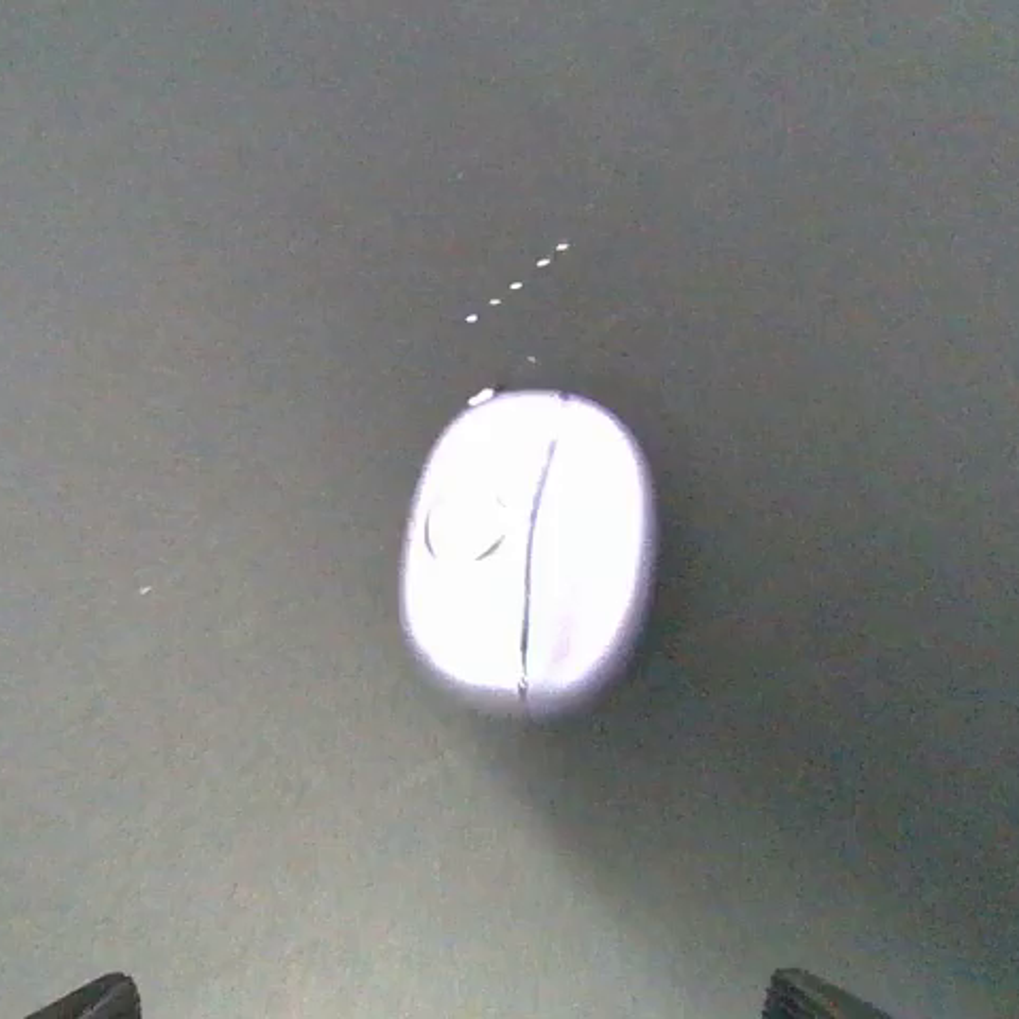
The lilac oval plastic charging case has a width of 2 inches.
